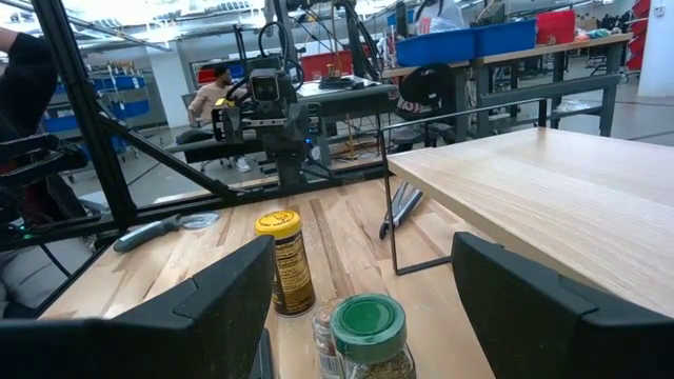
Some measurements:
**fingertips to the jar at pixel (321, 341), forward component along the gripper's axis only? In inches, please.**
4.9

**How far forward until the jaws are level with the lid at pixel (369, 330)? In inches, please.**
2.2

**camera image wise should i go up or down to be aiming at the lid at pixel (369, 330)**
down

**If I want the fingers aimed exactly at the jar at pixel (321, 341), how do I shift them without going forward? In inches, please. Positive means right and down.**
-0.9, +6.2

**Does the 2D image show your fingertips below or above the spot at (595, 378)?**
above

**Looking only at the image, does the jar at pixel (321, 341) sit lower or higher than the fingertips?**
lower

